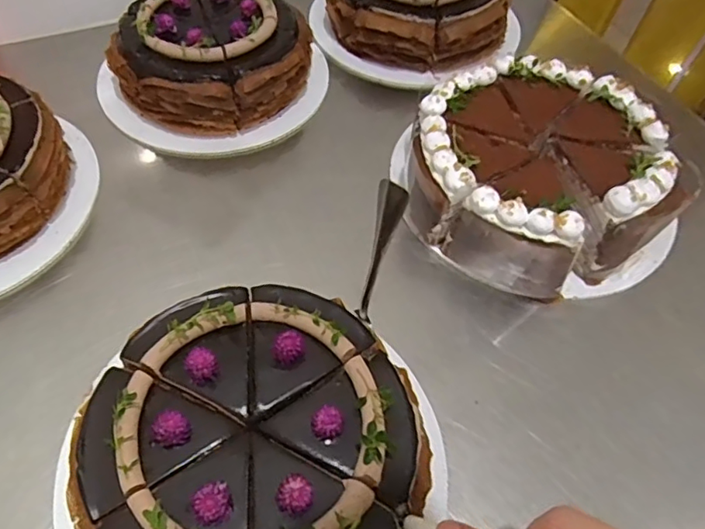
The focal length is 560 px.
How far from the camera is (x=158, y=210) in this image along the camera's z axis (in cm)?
41.5

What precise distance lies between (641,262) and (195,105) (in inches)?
14.03

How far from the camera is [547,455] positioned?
0.339m

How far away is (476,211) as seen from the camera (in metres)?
0.365

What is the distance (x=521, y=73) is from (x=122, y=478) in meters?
0.394

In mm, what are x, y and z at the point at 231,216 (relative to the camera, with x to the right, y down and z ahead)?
(-94, -38, 420)

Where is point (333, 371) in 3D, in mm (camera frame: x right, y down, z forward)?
(-11, 56, 296)

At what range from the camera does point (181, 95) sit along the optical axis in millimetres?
433

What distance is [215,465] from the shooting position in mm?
261

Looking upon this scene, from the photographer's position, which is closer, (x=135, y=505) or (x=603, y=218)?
(x=135, y=505)

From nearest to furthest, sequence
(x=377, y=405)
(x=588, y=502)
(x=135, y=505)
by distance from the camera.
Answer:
(x=135, y=505) → (x=377, y=405) → (x=588, y=502)

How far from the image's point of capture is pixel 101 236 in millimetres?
396

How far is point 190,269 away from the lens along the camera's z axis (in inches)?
15.26

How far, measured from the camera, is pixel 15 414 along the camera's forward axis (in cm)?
31.7

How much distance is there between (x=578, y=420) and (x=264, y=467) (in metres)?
0.196

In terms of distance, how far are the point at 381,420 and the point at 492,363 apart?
0.121 meters

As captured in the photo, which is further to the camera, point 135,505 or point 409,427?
point 409,427

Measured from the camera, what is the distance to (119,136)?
1.494ft

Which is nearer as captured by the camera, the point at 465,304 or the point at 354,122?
the point at 465,304

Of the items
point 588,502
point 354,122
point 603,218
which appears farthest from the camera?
point 354,122

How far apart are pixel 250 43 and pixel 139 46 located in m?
0.095

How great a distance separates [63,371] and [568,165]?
1.196 feet

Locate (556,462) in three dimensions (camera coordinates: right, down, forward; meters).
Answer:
(0.115, 0.113, 0.337)
